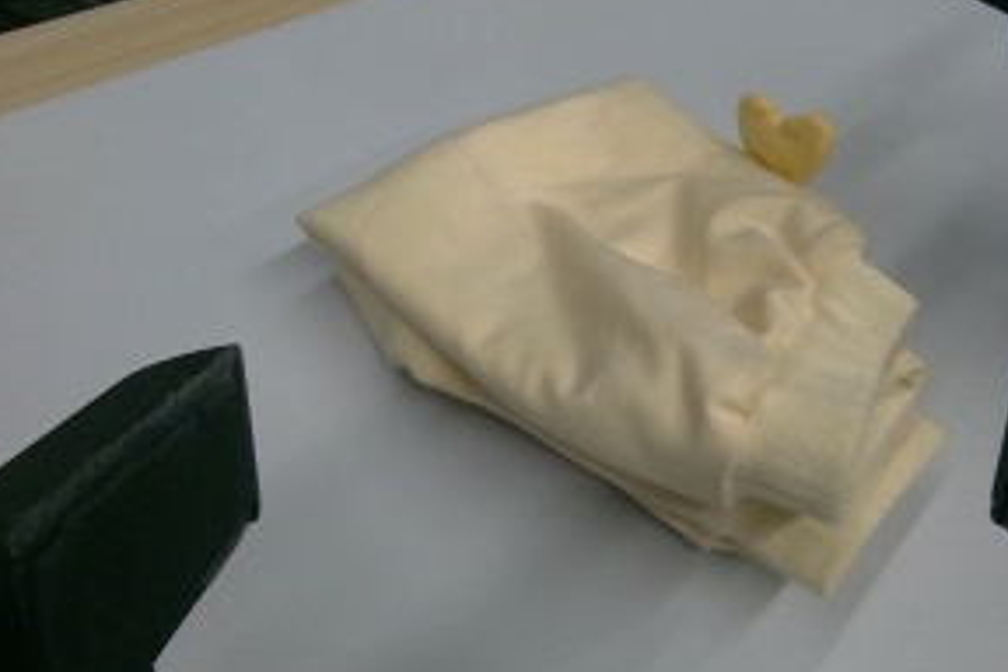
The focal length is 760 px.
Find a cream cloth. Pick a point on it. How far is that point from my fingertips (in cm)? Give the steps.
Where the fingertips would meet: pixel (625, 365), depth ~ 11.2 cm
Cream cloth: pixel (600, 278), depth ~ 23.4 cm
Ahead = object depth - fingertip depth = 23.4 - 11.2 = 12.2 cm
Right of the fingertips ~ 0.4 cm
Down from the fingertips ~ -2.0 cm
Distance = sqrt(ahead**2 + right**2 + down**2) = sqrt(12.2**2 + 0.4**2 + (-2.0)**2) = 12.4 cm
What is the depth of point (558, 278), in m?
0.25
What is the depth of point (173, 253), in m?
0.29
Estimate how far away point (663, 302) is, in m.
0.22
